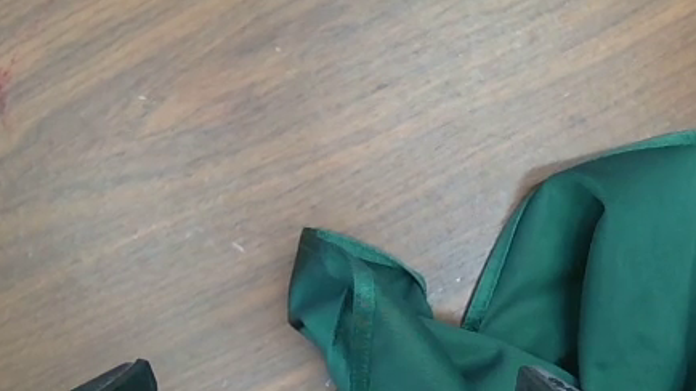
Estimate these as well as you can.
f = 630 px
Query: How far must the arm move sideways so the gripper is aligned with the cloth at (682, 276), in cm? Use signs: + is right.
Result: 16.3
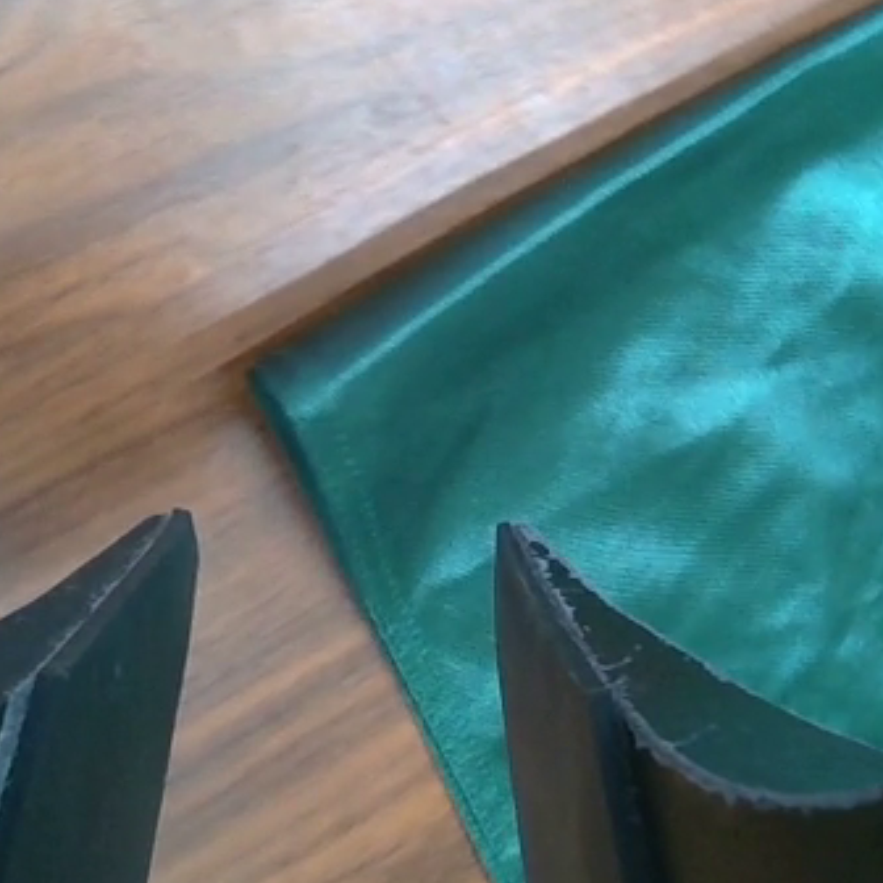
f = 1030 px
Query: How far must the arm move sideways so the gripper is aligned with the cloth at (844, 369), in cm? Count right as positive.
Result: 11.9
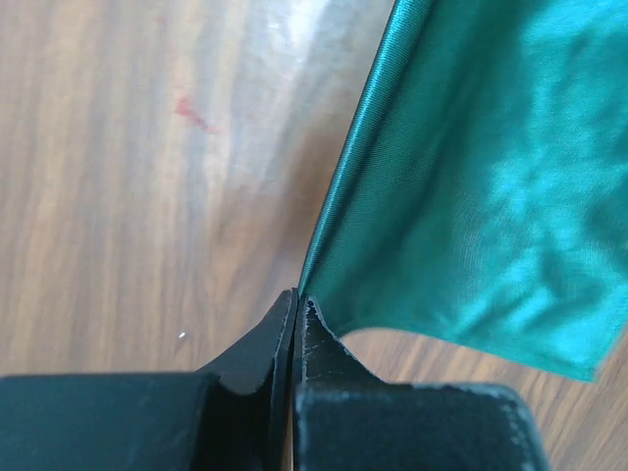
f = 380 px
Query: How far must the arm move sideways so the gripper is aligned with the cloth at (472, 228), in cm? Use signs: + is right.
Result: 9.5
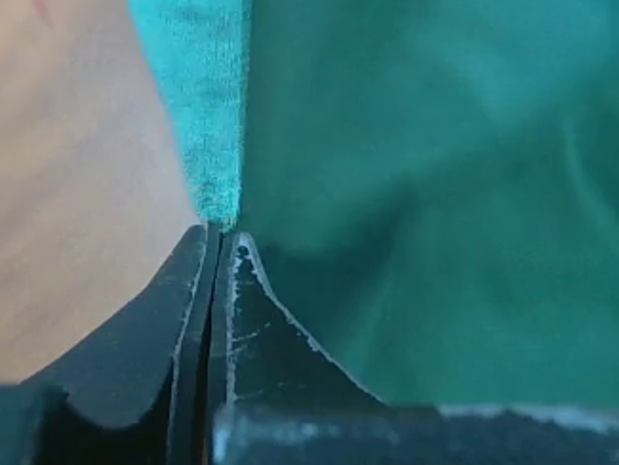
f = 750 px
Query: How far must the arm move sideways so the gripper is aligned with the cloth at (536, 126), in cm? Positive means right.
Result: 12.5
